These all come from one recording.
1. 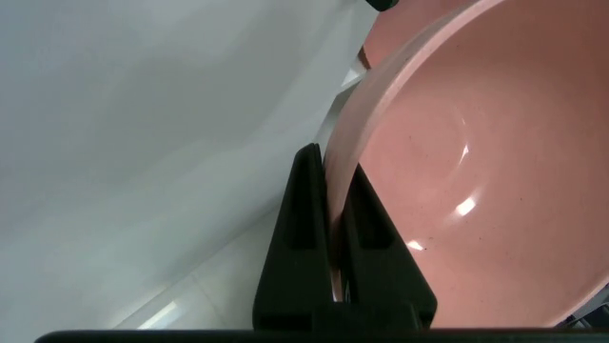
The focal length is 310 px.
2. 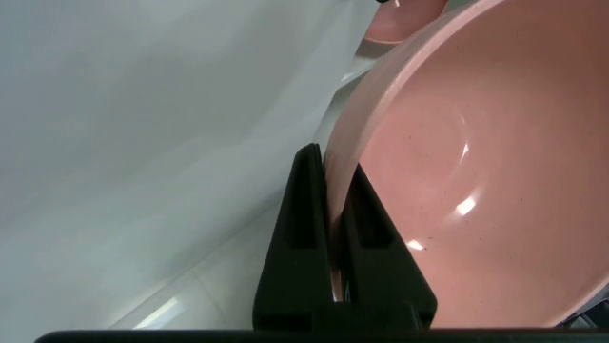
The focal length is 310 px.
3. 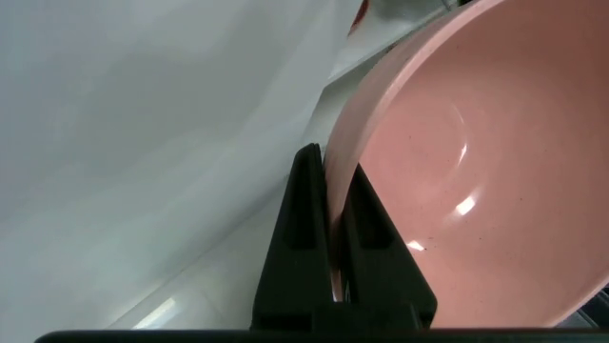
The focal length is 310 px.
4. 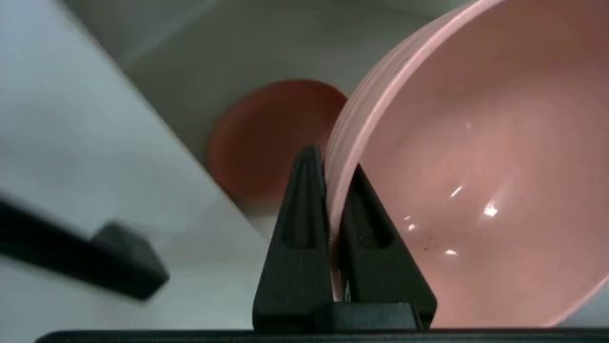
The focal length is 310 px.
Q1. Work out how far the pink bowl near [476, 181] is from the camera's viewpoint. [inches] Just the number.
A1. 6.0

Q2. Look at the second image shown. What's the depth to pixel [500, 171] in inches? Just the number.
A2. 6.0

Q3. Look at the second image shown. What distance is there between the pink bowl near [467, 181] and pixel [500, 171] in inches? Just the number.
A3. 0.6

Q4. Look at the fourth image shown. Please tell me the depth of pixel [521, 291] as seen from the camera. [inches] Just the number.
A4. 5.7

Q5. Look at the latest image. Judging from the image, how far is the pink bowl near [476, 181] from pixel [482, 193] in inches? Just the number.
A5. 0.3

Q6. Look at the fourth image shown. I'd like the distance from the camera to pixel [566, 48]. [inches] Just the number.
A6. 4.7

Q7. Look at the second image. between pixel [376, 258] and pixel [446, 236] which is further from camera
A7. pixel [446, 236]

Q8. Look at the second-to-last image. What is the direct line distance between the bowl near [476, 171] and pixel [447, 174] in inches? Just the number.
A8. 0.6

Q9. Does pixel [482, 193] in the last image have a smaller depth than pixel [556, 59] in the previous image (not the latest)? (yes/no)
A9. no

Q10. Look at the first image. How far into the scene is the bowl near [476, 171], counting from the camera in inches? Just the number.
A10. 6.0

